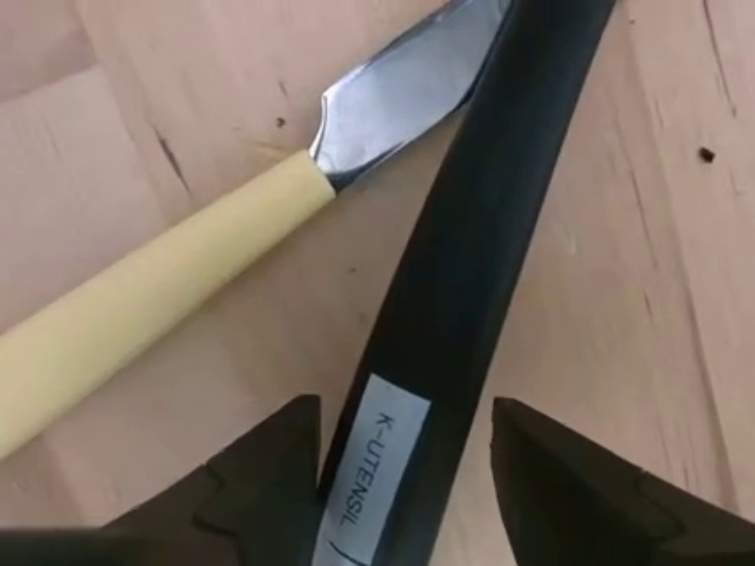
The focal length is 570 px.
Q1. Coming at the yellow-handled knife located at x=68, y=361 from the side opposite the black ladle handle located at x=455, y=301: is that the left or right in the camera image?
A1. left

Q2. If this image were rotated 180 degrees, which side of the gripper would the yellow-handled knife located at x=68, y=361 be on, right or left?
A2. right

